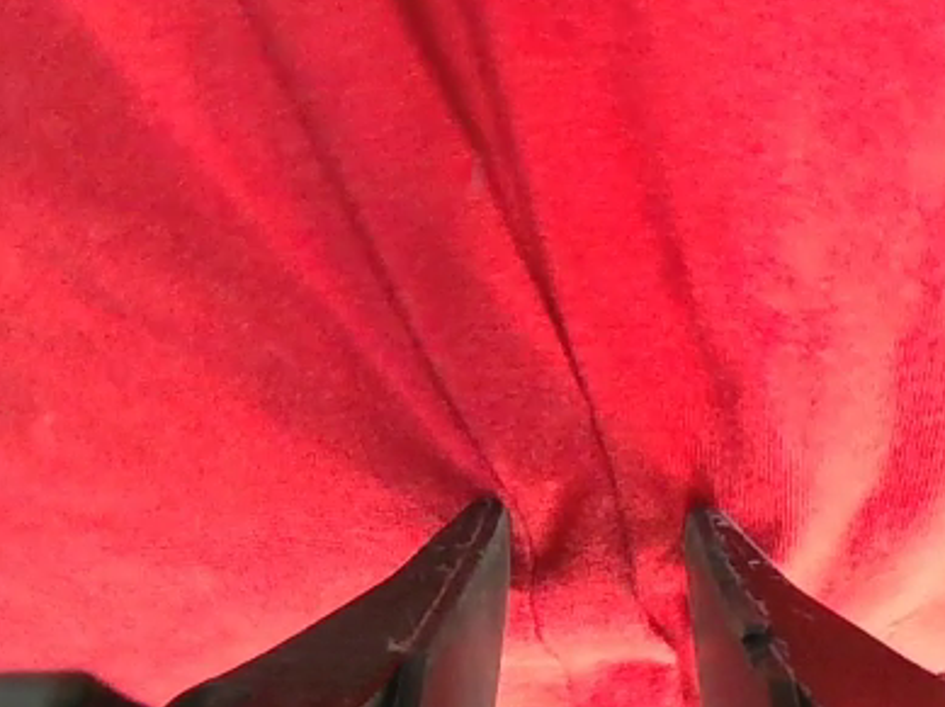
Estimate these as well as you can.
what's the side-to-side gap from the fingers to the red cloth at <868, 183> Right by 3 cm.
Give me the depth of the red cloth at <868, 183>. 12 cm.
